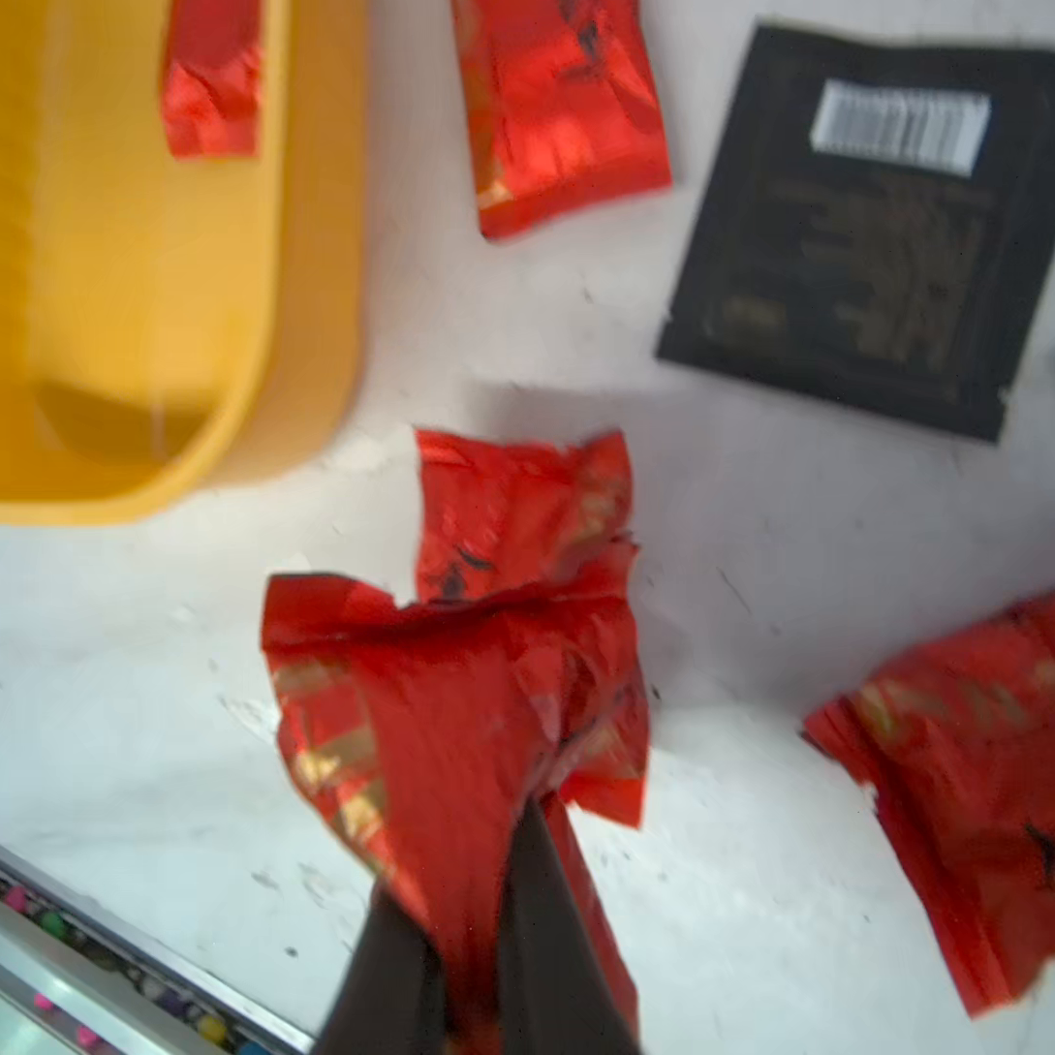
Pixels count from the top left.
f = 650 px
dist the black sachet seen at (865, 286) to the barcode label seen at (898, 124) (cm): 3.8
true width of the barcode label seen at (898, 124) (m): 0.018
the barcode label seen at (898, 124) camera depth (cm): 16.1
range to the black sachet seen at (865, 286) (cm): 16.1
